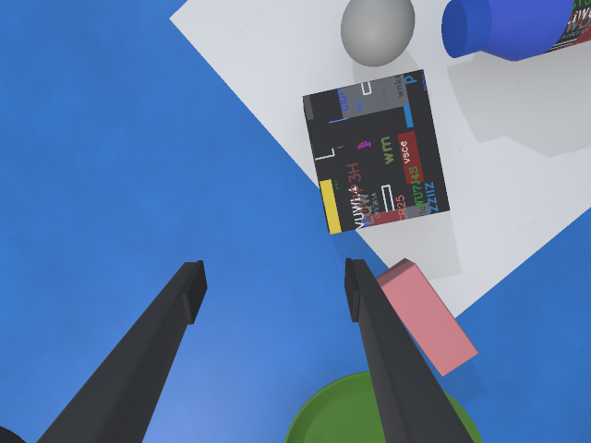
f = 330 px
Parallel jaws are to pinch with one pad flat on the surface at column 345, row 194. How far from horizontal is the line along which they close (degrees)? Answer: 90°.
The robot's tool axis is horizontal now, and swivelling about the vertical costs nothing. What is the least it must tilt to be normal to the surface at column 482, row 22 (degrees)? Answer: 66°.
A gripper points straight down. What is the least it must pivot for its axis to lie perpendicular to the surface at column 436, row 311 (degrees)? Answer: 0°.
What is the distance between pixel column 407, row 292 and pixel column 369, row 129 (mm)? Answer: 99mm.
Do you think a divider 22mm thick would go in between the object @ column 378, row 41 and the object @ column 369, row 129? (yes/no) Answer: No.
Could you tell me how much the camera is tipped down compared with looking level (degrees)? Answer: 86°.
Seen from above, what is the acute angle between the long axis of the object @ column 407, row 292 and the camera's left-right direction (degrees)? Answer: 54°.
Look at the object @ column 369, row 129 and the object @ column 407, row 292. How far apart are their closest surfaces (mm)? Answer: 28mm.
